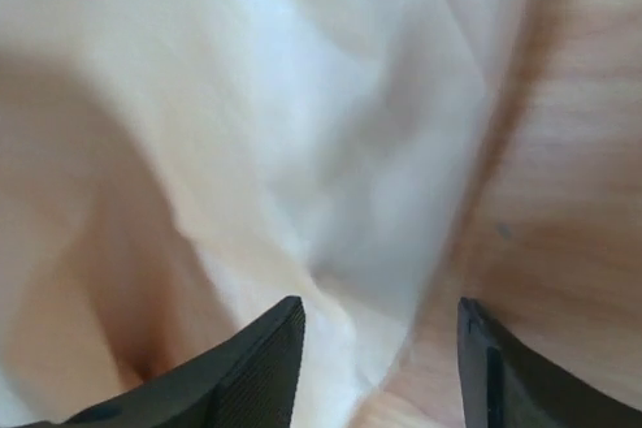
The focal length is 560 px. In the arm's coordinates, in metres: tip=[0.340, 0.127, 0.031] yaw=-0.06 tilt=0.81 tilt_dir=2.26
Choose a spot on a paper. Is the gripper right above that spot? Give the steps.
Paper: at (177, 109)
Going straight down, the gripper lands at: (413, 293)
Offset right in the image ≈ -0.092 m
Offset up in the image ≈ 0.048 m
Image right, in the arm's axes = (cos(yaw), sin(yaw)) = (cos(-0.06), sin(-0.06)) = (0.998, -0.060)
Image up, in the arm's axes = (-sin(yaw), cos(yaw)) = (0.060, 0.998)
Move = offset right · image right + offset up · image up = -0.092 · (0.998, -0.060) + 0.048 · (0.060, 0.998) = (-0.089, 0.053) m
Goal = tip + move = (0.340, 0.127) + (-0.089, 0.053) = (0.251, 0.180) m
Length of the move = √((-0.089)² + 0.053²) = 0.104 m
Lined up (within 0.02 m)? 0.104 ≥ 0.02, so no
